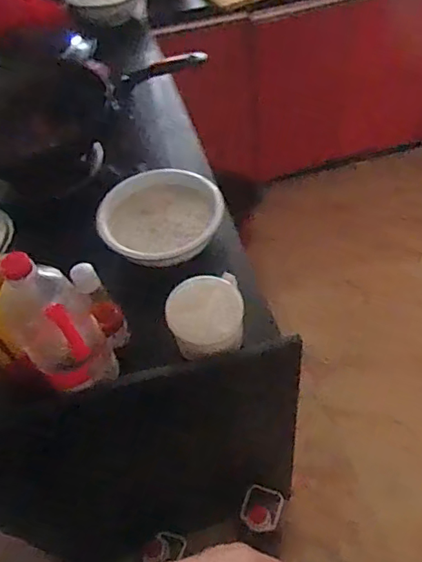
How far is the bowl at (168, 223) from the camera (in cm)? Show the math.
Opposite edges: (95, 216), (224, 216)
True span ~ 23.9 cm
Apparent span = 224 - 95 = 129 px
Focal length ~ 520 px
Depth = focal length * true span / apparent span = 520 * 23.9 / 129 = 96.3 cm
